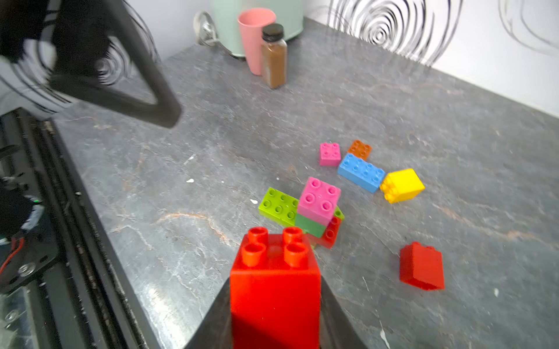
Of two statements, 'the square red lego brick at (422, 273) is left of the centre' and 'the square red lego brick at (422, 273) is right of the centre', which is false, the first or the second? the first
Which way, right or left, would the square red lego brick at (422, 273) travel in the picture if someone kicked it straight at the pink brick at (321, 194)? left
